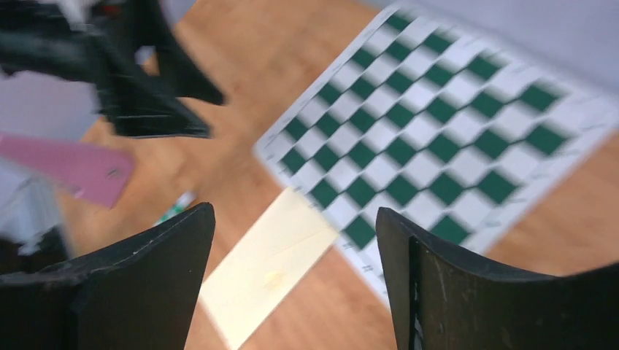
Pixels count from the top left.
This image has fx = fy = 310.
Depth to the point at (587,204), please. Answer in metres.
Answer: 0.316 metres.
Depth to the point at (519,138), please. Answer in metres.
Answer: 0.359 metres.
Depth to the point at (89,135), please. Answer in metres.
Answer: 0.729 metres.
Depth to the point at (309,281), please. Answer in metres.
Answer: 0.411 metres.
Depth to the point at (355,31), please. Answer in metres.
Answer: 0.501 metres.
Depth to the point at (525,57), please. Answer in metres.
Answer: 0.381 metres.
